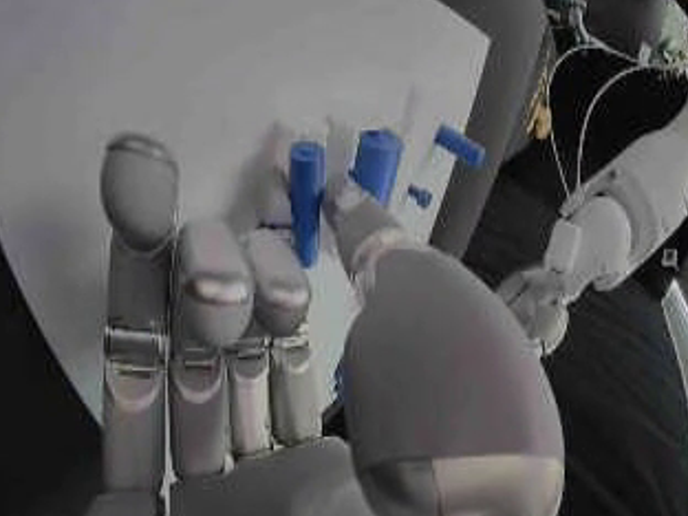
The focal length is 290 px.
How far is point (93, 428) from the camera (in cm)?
12.4
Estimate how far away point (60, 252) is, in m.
0.080
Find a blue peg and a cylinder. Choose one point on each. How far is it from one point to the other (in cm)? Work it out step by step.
Blue peg: pixel (305, 186), depth ≈ 13.0 cm
Cylinder: pixel (380, 155), depth ≈ 14.2 cm
Offset across the image ≈ 4.0 cm
Depth offset = 14.2 − 13.0 = 1.2 cm
Straight-line distance = √(offset across the image² + depth offset²) = √(4.0² + 1.2²) = 4.2 cm
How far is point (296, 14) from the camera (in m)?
0.105
